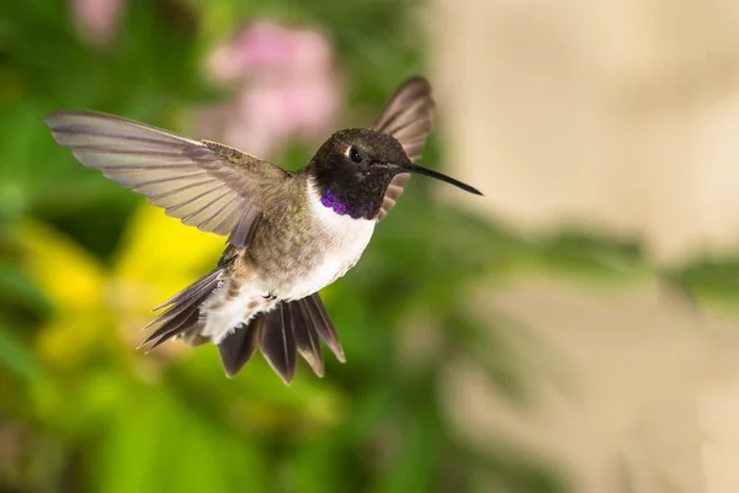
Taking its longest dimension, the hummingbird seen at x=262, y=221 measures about 10.5 cm.
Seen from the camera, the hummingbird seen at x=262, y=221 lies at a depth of 31.5 cm.
